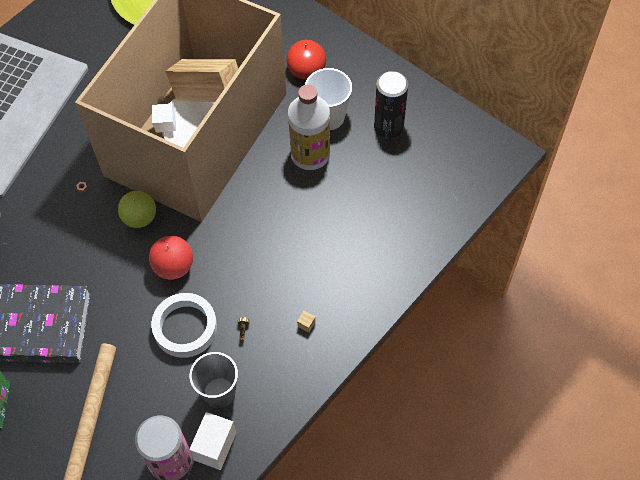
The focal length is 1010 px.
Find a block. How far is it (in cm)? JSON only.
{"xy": [200, 78], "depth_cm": 171.7}
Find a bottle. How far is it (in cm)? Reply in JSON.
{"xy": [309, 129], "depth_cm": 165.1}
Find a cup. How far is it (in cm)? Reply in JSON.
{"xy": [332, 92], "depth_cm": 179.6}
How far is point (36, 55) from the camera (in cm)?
187.3
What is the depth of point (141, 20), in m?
1.642
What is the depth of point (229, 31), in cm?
174.9
